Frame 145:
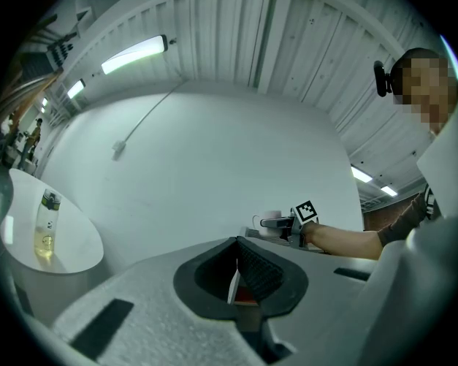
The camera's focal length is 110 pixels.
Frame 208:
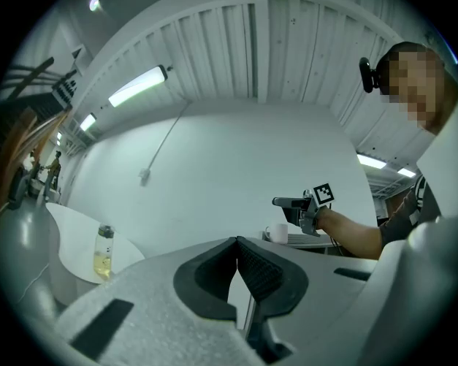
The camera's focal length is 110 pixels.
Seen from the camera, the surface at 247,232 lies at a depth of 60 centimetres.
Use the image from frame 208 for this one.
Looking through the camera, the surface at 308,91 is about 95 centimetres away.
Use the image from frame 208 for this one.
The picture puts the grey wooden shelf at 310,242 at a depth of 42 centimetres.
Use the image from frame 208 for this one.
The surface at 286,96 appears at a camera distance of 111 centimetres.
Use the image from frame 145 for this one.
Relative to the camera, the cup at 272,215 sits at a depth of 36 centimetres.
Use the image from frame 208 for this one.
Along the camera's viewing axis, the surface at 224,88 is 119 centimetres out.
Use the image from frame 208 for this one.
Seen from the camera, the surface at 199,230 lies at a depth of 64 centimetres.
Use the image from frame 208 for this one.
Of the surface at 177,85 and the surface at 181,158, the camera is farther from the surface at 177,85.
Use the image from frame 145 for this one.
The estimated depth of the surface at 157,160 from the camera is 63 centimetres.
